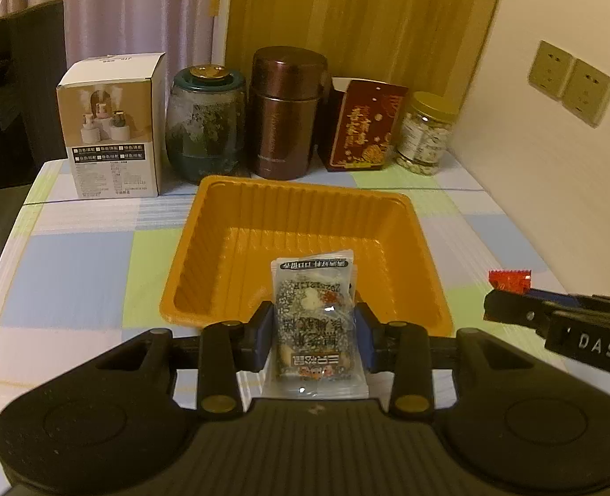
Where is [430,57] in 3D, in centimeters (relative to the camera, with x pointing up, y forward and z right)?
(36.5, 53.1, 24.2)

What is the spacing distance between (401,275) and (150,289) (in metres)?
0.30

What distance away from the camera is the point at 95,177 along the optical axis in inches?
15.70

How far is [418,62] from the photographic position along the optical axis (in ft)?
1.75

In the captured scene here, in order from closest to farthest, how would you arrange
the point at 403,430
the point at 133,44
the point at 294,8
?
the point at 403,430
the point at 294,8
the point at 133,44

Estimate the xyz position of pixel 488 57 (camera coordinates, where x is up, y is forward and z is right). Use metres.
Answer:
(0.392, 0.528, 0.379)

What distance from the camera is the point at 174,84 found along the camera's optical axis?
0.39m

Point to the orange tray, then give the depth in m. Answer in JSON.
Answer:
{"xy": [218, 259], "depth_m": 0.396}

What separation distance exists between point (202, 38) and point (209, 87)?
0.94 meters

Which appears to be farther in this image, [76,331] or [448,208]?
[448,208]

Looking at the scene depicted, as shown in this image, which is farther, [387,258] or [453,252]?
[453,252]

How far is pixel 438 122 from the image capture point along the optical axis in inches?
20.89

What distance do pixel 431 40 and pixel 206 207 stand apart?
0.51 meters

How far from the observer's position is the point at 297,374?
0.14 meters

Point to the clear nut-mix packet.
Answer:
(312, 319)

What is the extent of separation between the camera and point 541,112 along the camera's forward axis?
44.4 cm

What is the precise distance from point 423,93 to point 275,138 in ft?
1.05

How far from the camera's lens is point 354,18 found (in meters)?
0.45

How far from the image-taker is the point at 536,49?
410mm
